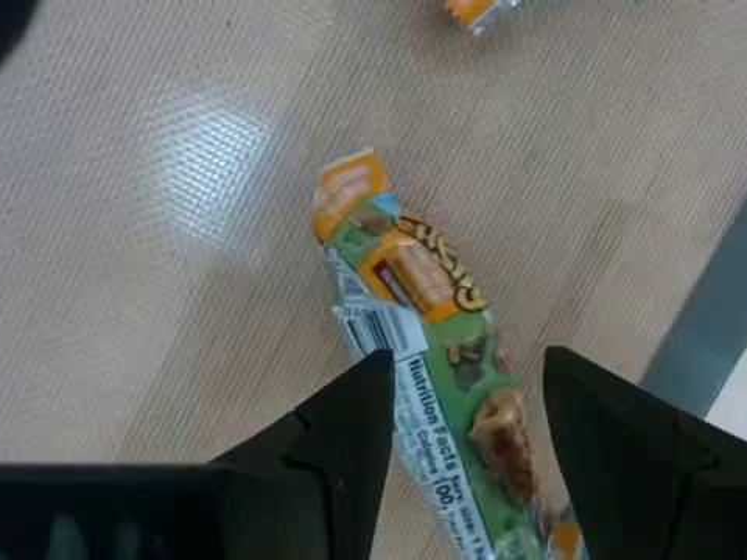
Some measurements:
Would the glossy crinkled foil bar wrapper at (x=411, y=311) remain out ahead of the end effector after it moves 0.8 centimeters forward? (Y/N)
Y
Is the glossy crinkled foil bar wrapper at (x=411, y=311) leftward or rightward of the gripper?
left
